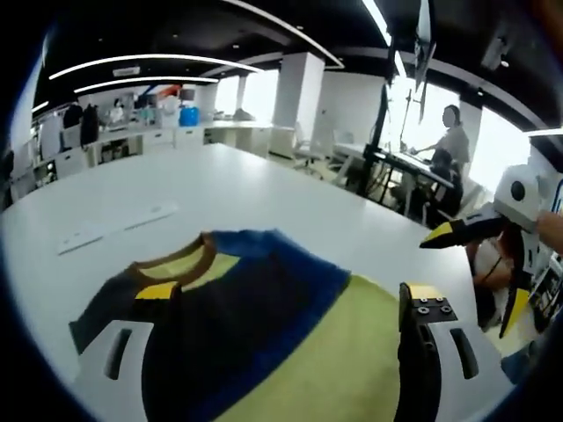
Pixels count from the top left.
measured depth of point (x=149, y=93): 342.5 cm
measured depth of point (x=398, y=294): 21.6 cm
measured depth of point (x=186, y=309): 15.5 cm
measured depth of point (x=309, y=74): 321.6 cm
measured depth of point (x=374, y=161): 65.9 cm
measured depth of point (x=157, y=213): 29.8 cm
